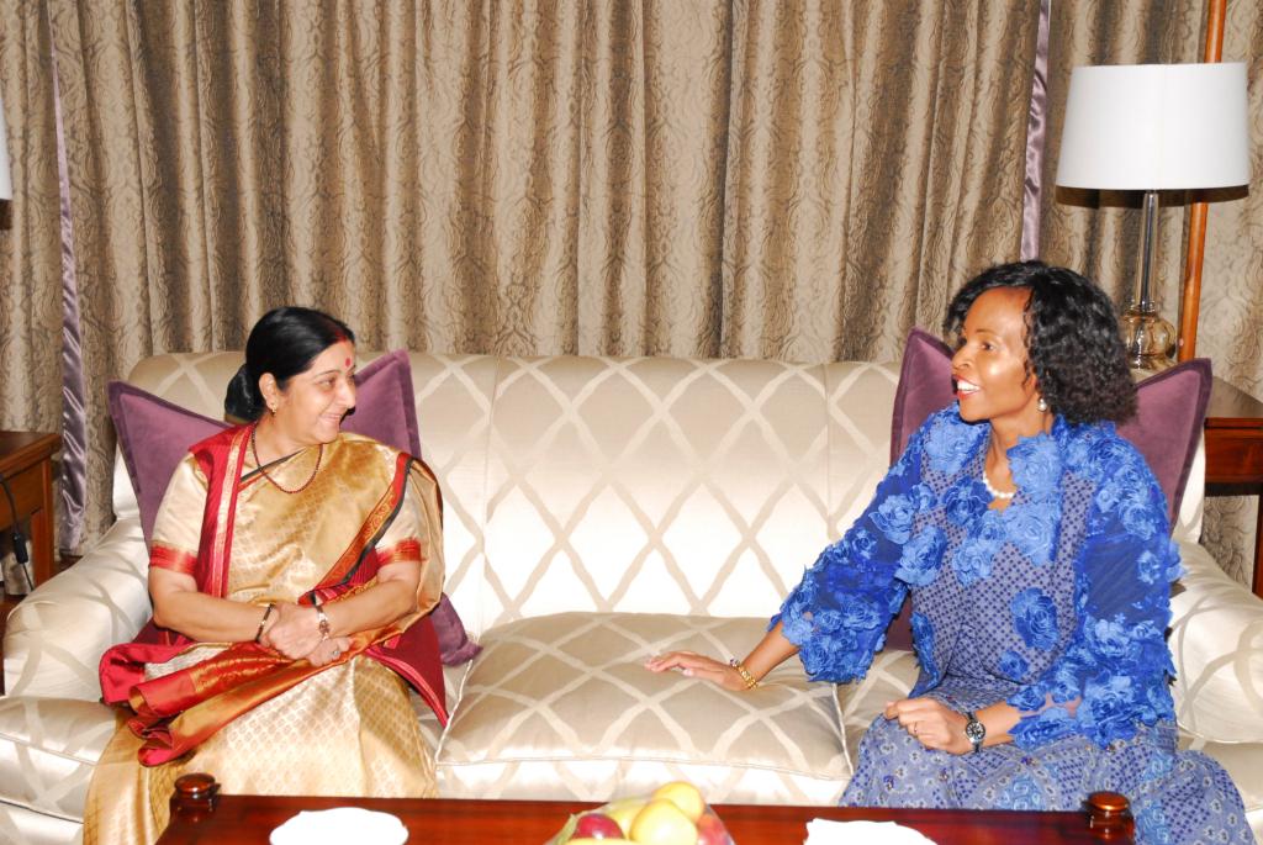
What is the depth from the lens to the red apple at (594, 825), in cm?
128.3
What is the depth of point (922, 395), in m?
2.54
